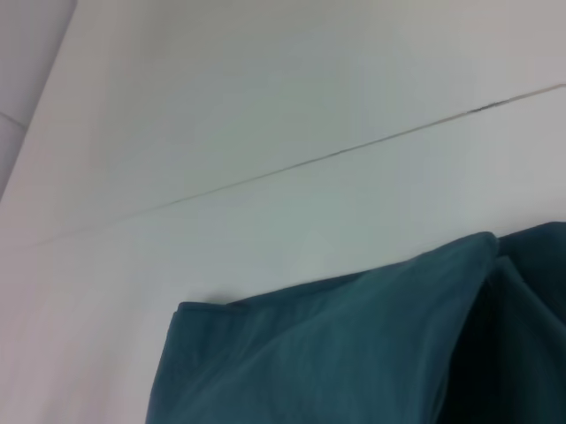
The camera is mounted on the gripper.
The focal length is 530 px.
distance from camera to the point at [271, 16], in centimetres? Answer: 54.1 cm
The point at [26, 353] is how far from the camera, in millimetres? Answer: 552 mm
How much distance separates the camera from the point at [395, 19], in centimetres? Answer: 41.9 cm
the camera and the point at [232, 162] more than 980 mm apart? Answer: nope
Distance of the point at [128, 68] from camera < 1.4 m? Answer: yep
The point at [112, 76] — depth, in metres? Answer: 0.739 m
